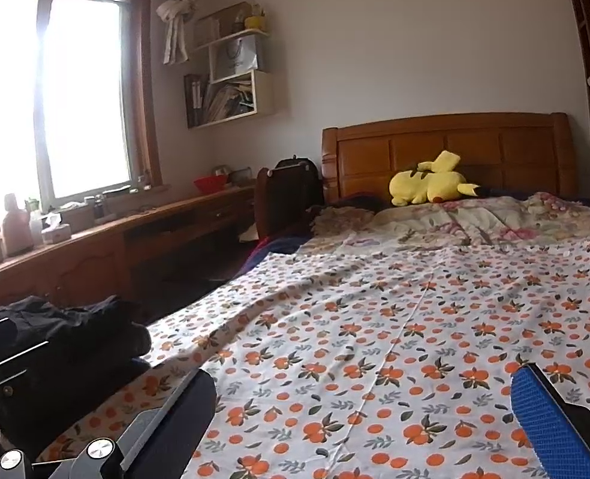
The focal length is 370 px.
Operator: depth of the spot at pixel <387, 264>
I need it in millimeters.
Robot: 1137
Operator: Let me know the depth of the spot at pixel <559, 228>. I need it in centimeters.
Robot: 115.9
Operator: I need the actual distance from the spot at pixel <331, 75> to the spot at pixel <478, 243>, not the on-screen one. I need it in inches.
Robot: 60.5
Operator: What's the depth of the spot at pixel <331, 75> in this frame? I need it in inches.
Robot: 86.4
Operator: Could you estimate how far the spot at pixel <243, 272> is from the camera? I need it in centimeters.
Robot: 140.5
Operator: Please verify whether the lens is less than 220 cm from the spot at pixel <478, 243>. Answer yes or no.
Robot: Yes
